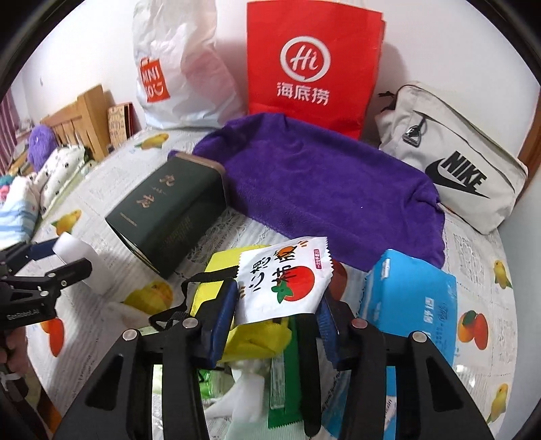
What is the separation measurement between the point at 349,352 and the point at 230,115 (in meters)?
0.44

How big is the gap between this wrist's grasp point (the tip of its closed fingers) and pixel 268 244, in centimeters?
9.6

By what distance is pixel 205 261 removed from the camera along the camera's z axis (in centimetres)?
20.6

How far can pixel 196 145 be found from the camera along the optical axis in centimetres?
27.0

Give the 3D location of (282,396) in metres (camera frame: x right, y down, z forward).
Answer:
(0.005, 0.115, 0.110)

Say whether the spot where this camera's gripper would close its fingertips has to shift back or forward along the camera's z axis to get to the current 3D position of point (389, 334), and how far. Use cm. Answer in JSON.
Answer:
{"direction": "back", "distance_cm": 5.8}

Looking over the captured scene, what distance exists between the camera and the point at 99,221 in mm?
228

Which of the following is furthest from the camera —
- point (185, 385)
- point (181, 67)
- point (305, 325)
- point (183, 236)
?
point (181, 67)

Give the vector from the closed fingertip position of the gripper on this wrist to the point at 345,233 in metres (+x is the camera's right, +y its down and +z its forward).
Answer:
(0.066, -0.033, 0.062)

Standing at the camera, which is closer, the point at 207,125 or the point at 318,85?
the point at 318,85

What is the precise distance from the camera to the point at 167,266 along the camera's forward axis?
0.593ft

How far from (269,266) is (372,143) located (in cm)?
39.5

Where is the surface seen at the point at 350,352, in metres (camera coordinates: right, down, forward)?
(0.028, 0.045, 0.064)

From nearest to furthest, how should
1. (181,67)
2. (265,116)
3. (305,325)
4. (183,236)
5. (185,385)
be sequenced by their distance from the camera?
(185,385) < (305,325) < (183,236) < (181,67) < (265,116)

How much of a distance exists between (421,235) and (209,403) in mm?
279

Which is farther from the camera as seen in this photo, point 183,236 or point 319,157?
point 319,157

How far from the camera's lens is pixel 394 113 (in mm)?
289

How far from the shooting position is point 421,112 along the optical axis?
0.805 ft

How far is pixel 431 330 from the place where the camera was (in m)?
0.11

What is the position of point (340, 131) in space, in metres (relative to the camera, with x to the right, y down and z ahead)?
(0.116, -0.174, 0.327)

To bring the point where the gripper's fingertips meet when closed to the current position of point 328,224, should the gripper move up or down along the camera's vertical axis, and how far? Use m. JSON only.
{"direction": "up", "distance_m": 0.042}

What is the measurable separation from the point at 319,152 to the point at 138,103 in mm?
710

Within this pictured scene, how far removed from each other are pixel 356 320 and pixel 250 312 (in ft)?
0.17

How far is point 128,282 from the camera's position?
0.598 feet

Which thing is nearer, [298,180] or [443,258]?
[443,258]

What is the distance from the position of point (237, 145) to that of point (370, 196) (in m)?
0.22

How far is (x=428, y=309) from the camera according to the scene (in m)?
0.12
